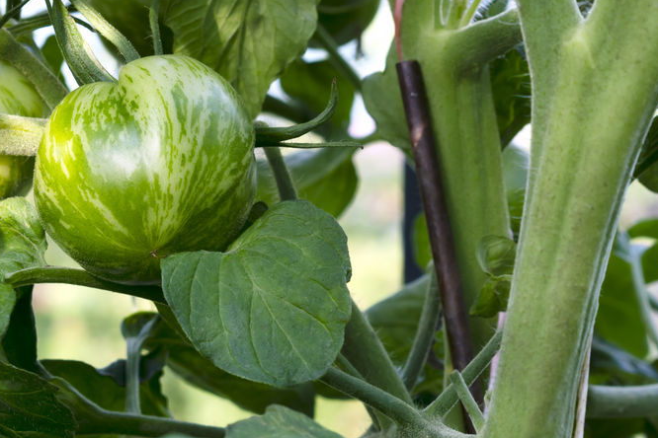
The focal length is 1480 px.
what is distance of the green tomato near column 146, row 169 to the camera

14.9 in.

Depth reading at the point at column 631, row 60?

14.5 in.

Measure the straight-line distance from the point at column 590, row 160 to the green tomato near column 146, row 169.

4.4 in.

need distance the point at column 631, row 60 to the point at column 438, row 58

5.1 in.

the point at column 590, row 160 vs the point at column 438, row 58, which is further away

The point at column 438, row 58.

